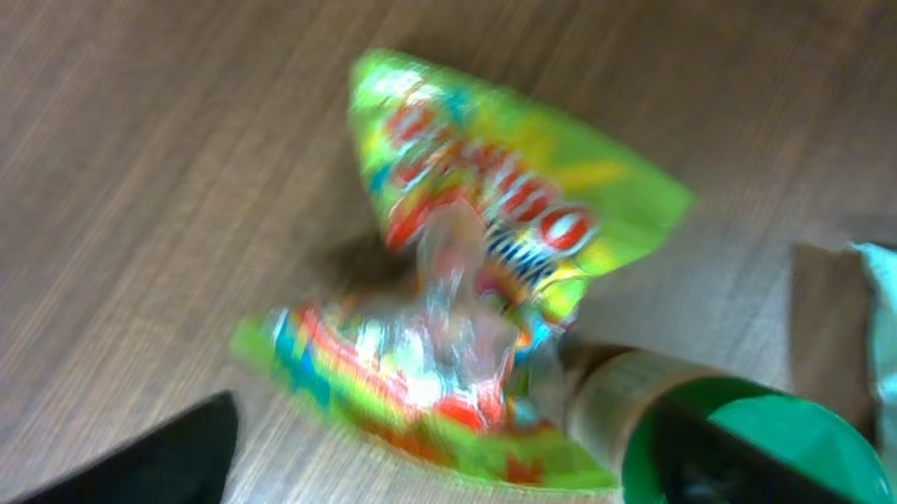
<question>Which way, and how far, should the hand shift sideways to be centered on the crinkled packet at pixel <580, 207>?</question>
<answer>0.056 meters right.</answer>
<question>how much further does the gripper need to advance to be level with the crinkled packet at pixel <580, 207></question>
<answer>Approx. 0.109 meters.</answer>
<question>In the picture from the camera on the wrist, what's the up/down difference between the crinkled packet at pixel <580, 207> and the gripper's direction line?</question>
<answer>0.008 meters up.</answer>
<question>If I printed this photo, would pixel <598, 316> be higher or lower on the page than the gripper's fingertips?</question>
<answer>Higher.</answer>
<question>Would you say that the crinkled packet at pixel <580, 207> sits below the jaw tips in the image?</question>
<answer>No.</answer>
